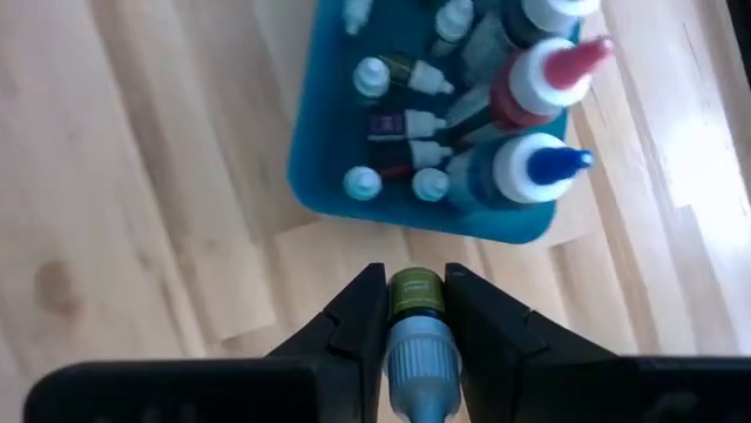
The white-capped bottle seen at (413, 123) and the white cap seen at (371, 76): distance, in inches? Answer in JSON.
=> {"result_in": 1.6}
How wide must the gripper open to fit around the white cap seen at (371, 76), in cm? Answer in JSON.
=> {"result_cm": 1.8}
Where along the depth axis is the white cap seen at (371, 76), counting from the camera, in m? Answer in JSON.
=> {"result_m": 0.195}
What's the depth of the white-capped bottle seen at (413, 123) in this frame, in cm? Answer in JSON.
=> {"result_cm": 22.3}
